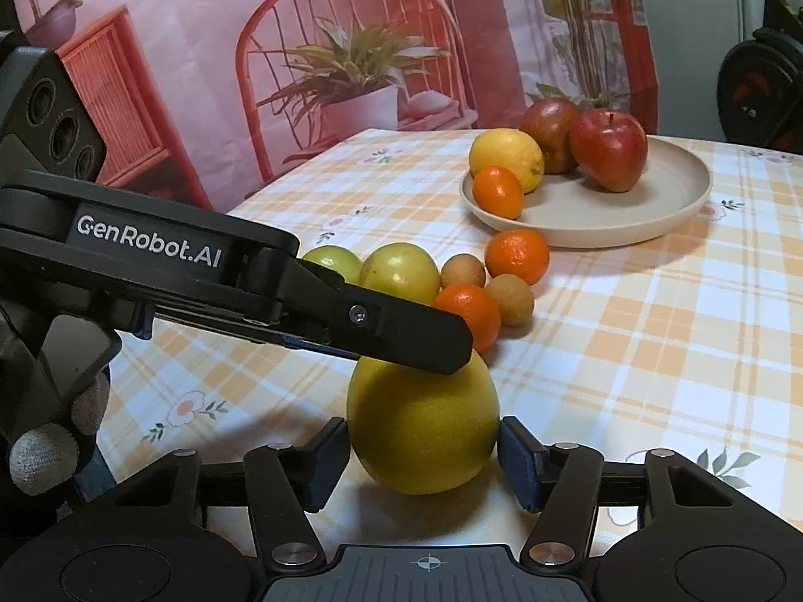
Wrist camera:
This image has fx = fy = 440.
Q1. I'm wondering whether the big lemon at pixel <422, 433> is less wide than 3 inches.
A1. Yes.

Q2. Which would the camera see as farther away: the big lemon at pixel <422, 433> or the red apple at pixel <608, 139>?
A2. The red apple.

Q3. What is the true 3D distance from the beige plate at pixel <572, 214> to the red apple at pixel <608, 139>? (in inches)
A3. ~2.4 inches.

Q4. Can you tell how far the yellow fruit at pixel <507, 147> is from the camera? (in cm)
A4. ~30.4 centimetres.

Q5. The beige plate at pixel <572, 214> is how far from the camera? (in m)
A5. ~0.294 metres.

